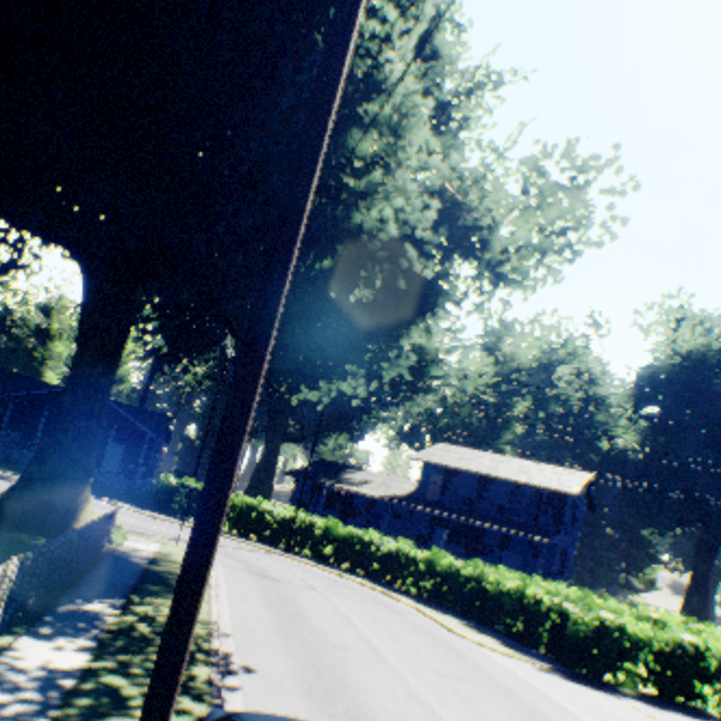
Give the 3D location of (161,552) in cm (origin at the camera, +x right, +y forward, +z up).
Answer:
(-695, 2294, -667)

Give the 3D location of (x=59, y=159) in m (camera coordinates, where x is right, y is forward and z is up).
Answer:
(-6.57, 14.39, 4.37)

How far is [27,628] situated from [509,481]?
43.7 metres

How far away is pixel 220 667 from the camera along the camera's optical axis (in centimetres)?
1196

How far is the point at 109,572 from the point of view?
16863 mm

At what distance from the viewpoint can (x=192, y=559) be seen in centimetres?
457

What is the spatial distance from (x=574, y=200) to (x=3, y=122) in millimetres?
16681

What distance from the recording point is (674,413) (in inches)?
3052

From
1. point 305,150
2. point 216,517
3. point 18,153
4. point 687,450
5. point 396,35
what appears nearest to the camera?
point 216,517

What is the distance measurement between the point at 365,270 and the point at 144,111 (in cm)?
716

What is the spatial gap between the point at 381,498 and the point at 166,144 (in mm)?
34735

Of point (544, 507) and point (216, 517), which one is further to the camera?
point (544, 507)

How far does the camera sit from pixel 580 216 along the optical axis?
24.2 m

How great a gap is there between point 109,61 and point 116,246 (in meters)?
4.70

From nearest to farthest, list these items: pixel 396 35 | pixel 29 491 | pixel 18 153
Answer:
pixel 18 153
pixel 396 35
pixel 29 491

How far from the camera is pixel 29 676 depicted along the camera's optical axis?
8.38 m

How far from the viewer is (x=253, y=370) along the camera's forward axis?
191 inches

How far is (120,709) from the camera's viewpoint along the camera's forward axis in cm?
832

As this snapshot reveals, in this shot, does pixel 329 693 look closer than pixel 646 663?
Yes

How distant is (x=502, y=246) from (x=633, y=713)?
47.4 ft

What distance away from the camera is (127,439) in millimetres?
51843

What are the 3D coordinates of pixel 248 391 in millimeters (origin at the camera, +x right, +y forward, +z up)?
(-815, 4829, -225)

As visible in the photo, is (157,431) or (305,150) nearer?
(305,150)
